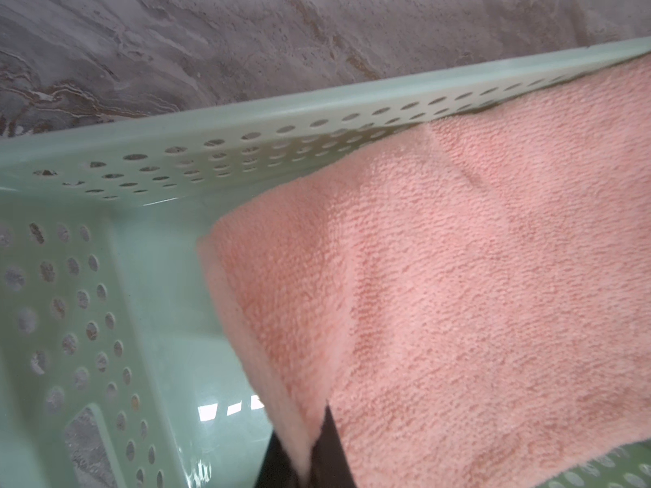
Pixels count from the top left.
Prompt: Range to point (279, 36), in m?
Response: 0.177m

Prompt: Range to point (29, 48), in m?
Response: 0.138m

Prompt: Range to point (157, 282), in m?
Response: 0.159m

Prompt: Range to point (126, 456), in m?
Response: 0.123m

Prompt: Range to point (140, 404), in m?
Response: 0.145m

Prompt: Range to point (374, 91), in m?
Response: 0.100m

